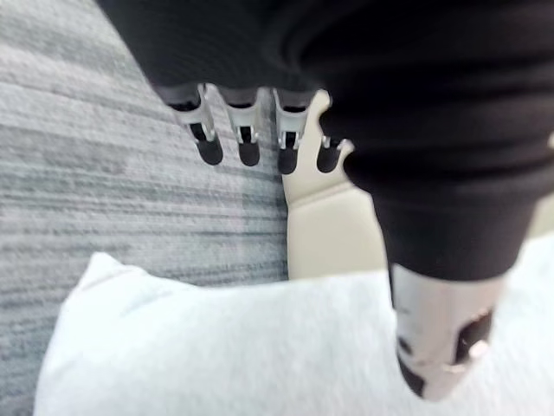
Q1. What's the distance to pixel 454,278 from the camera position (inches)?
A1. around 2.6 inches

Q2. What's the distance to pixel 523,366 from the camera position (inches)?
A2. around 5.3 inches

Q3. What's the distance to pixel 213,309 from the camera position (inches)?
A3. around 6.9 inches

